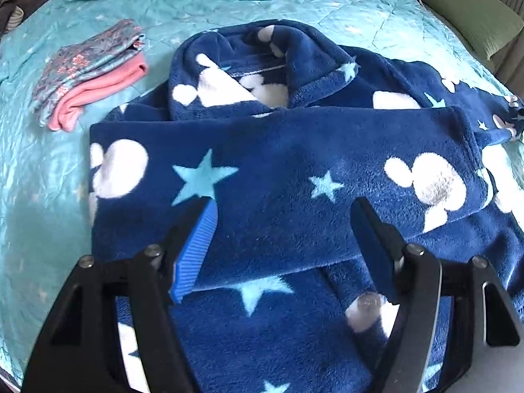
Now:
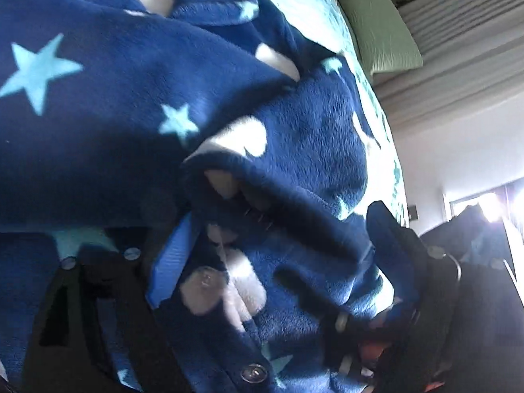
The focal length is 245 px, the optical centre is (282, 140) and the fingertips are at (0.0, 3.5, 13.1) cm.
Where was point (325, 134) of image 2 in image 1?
[460, 149]
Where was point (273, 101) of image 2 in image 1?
[403, 137]
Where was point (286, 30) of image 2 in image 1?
[389, 68]
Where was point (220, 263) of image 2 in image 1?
[376, 286]
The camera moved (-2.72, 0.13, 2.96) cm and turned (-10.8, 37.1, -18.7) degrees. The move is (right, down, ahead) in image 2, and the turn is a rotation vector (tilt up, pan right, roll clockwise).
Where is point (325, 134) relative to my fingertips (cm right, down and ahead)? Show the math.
In image 1: (460, 149)
Lens distortion: too large to triangulate
Depth ≈ 20.0 cm
Right of the camera = (x - centre x) × depth / focal length = (325 - 282) × 20.0 / 245 = 3.5 cm
Down from the camera = (y - centre y) × depth / focal length = (134 - 140) × 20.0 / 245 = -0.5 cm
From the fingertips = (right, down, depth) - fingertips = (3.5, -0.5, 20.0) - (0.0, 3.5, 13.1) = (3.5, -4.0, 6.9) cm
Would closing now pinch that exact spot? no
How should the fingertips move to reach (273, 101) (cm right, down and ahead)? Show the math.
In image 1: (403, 137)
Lens distortion: too large to triangulate
Depth ≈ 18.2 cm
Right of the camera = (x - centre x) × depth / focal length = (273 - 282) × 18.2 / 245 = -0.7 cm
Down from the camera = (y - centre y) × depth / focal length = (101 - 140) × 18.2 / 245 = -2.9 cm
From the fingertips = (right, down, depth) - fingertips = (-0.7, -2.9, 18.2) - (0.0, 3.5, 13.1) = (-0.7, -6.4, 5.1) cm
Would closing now pinch that exact spot? no
